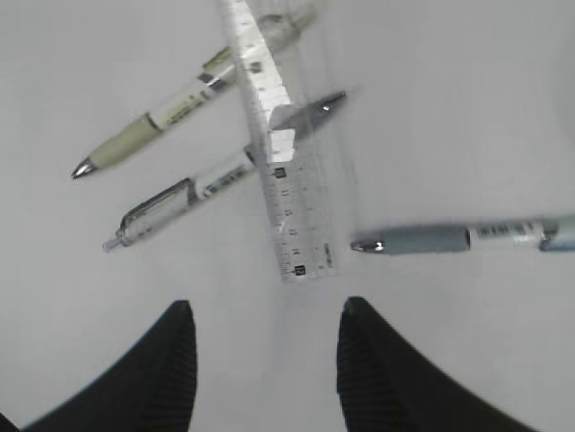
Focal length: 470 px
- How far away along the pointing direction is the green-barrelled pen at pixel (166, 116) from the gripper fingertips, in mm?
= 134
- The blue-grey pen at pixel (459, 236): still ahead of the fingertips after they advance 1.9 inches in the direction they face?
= yep
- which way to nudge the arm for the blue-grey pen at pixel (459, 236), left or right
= right
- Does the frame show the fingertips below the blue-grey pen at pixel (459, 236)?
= yep
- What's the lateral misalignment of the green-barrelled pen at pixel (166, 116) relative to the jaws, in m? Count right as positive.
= -0.046
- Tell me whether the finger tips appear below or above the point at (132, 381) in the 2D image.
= above
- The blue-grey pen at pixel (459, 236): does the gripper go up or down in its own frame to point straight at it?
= down
